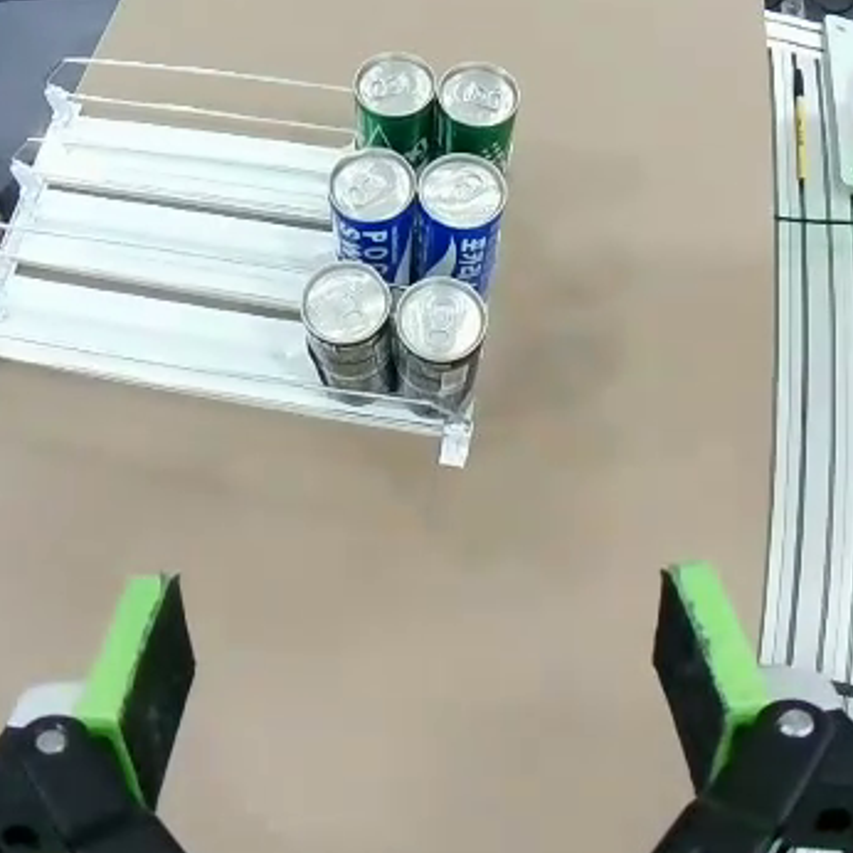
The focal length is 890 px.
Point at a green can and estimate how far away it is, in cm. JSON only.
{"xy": [479, 94], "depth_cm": 54.4}
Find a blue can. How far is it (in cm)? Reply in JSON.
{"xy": [375, 181], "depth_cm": 51.4}
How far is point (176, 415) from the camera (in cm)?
59.9
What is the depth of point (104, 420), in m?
0.595
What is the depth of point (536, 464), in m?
0.594
